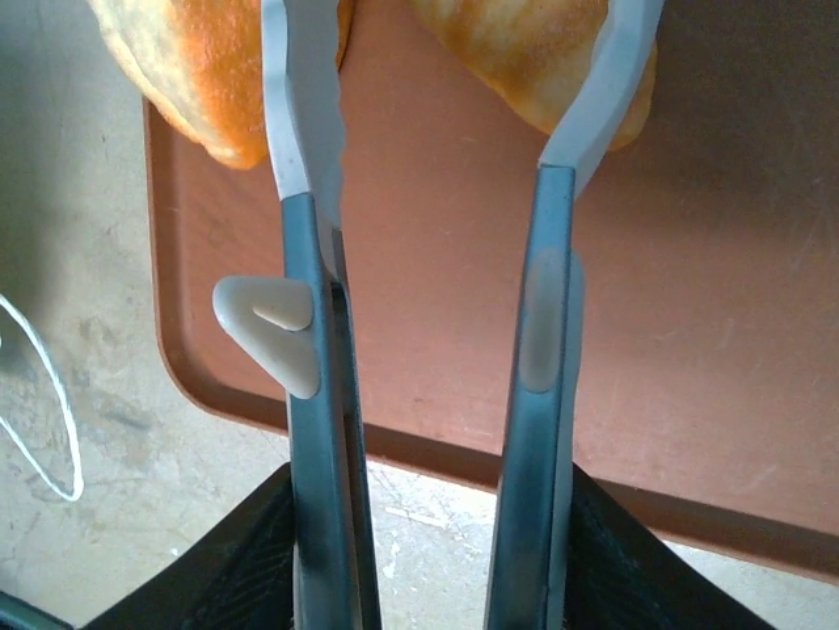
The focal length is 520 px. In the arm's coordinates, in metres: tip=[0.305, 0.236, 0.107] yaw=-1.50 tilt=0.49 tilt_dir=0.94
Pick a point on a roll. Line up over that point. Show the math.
Roll: at (197, 66)
Spot straight below the gripper: (427, 487)
Offset right in the picture ~ -0.095 m
Offset up in the picture ~ 0.097 m
Picture right, in the arm's axes = (cos(yaw), sin(yaw)) = (cos(-1.50), sin(-1.50)) = (0.071, -0.997)
Picture up, in the arm's axes = (-sin(yaw), cos(yaw)) = (0.997, 0.071)
Move = offset right * picture right + offset up * picture up = -0.095 * (0.071, -0.997) + 0.097 * (0.997, 0.071) = (0.090, 0.102) m
New position = tip + move = (0.305, 0.236) + (0.090, 0.102) = (0.395, 0.338) m
Distance to move = sqrt(0.090**2 + 0.102**2) = 0.136 m
Already lined up (within 0.02 m)? 0.136 >= 0.02, so no
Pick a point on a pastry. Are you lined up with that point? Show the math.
Pastry: at (525, 53)
Spot straight below the gripper: (427, 487)
Offset right in the picture ~ 0.002 m
Offset up in the picture ~ 0.094 m
Picture right, in the arm's axes = (cos(yaw), sin(yaw)) = (cos(-1.50), sin(-1.50)) = (0.071, -0.997)
Picture up, in the arm's axes = (-sin(yaw), cos(yaw)) = (0.997, 0.071)
Move = offset right * picture right + offset up * picture up = 0.002 * (0.071, -0.997) + 0.094 * (0.997, 0.071) = (0.094, 0.005) m
New position = tip + move = (0.305, 0.236) + (0.094, 0.005) = (0.399, 0.241) m
Distance to move = sqrt(0.094**2 + 0.005**2) = 0.094 m
Lined up (within 0.02 m)? 0.094 >= 0.02, so no
